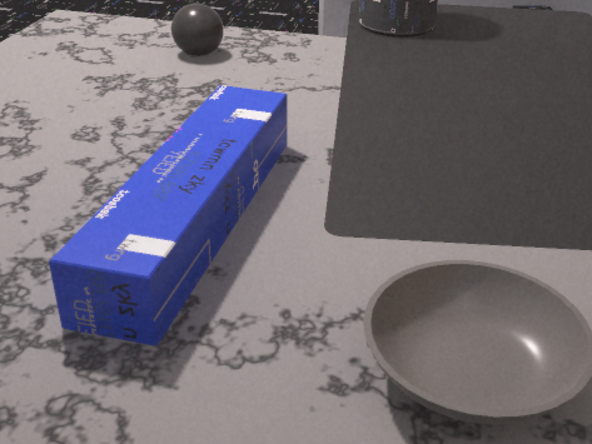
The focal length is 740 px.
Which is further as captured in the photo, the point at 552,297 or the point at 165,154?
the point at 165,154

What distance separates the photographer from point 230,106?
17.74 inches

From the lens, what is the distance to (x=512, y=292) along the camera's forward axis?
33.5 centimetres

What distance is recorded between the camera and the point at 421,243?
39.7cm

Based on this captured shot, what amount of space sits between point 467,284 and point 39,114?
333 millimetres

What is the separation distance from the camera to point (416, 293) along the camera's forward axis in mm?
337

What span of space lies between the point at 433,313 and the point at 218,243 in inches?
4.64

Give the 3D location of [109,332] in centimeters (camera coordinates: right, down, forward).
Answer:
(-8.1, 4.8, 33.3)

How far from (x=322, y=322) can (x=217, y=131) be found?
0.136 m

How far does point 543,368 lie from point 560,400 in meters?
0.040

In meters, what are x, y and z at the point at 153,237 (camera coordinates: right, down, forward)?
(-0.063, 0.006, 0.334)

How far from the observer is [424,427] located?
292 mm

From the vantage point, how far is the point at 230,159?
39.5 centimetres

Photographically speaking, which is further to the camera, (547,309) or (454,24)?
(454,24)

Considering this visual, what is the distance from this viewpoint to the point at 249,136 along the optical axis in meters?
0.417

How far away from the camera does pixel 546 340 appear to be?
0.318 meters
